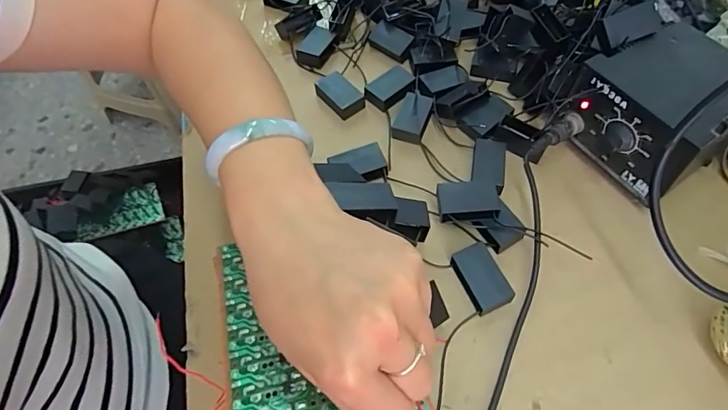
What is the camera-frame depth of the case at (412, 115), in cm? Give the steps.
Edges: (420, 94), (401, 140)
Physical span across the line of sight ~ 4.9 cm
Span in the image = sqrt((420 - 401)**2 + (140 - 94)**2) = 50 px
Focal length ~ 460 px
Depth = focal length * physical span / span in the image = 460 * 4.9 / 50 = 45.1 cm
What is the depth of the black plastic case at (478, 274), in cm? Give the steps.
Edges: (465, 247), (499, 307)
Physical span across the line of sight ~ 5.4 cm
Span in the image = sqrt((499 - 465)**2 + (307 - 247)**2) = 69 px
Depth = focal length * physical span / span in the image = 460 * 5.4 / 69 = 36.0 cm
